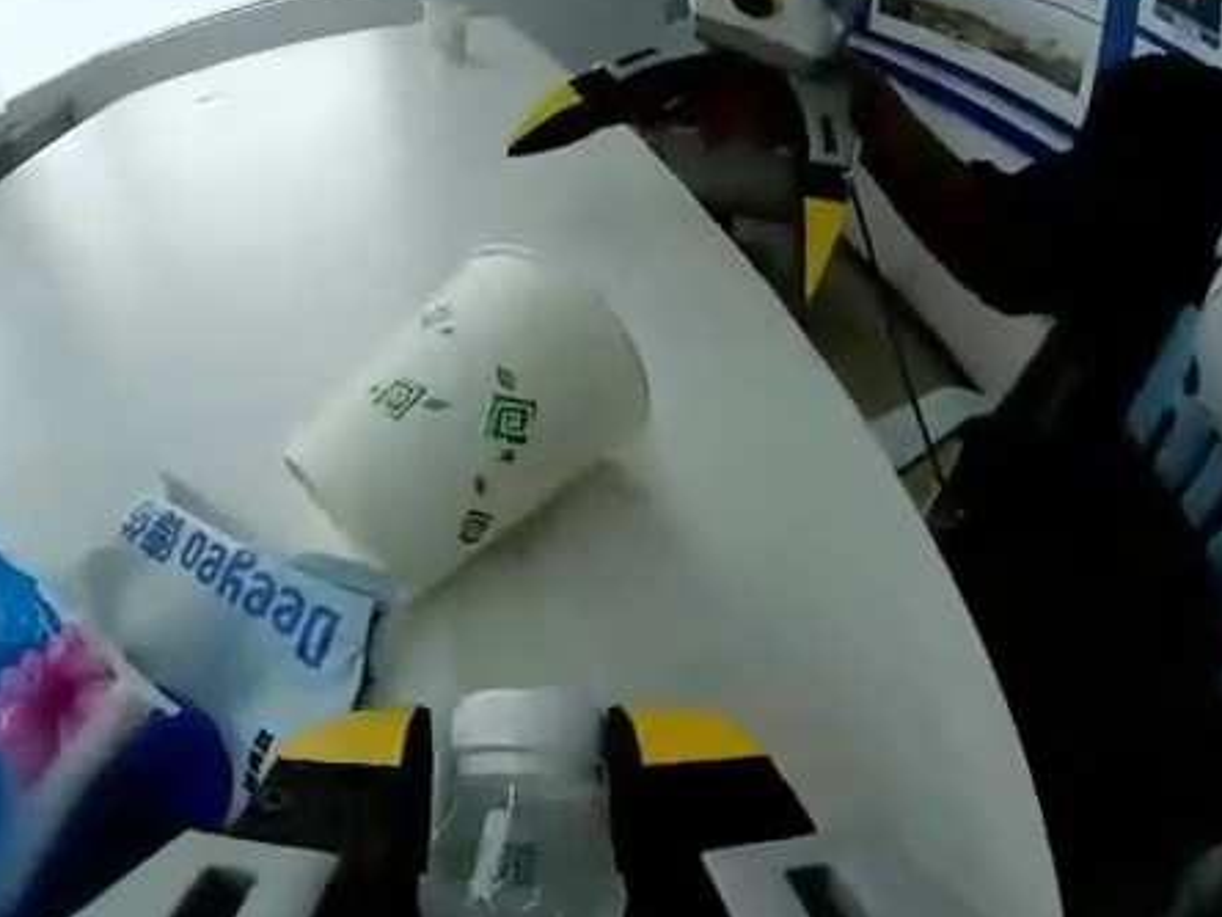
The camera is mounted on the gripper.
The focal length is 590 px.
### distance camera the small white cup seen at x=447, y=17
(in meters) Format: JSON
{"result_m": 0.734}

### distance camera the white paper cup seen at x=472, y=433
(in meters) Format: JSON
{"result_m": 0.134}

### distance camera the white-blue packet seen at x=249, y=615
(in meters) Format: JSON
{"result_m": 0.134}

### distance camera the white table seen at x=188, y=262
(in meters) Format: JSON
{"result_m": 0.317}

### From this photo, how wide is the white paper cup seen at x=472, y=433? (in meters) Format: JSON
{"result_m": 0.059}

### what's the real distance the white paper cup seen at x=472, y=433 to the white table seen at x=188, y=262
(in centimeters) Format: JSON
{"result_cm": 30.0}

